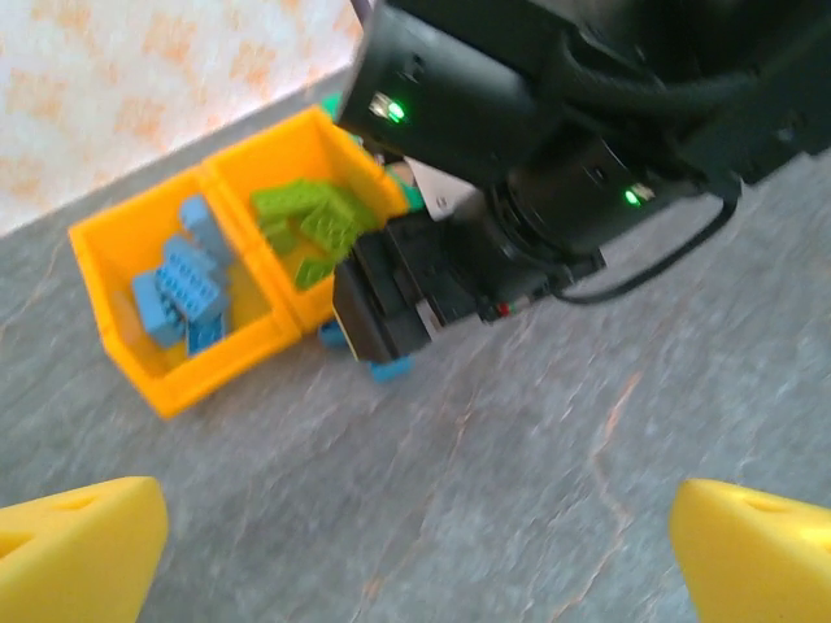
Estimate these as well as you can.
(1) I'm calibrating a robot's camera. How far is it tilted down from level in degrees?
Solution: 57 degrees
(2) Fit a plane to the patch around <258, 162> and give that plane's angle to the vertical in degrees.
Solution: 2 degrees
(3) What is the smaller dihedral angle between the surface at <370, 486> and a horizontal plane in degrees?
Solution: 0 degrees
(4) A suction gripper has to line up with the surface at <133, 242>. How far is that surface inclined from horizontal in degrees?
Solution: 85 degrees
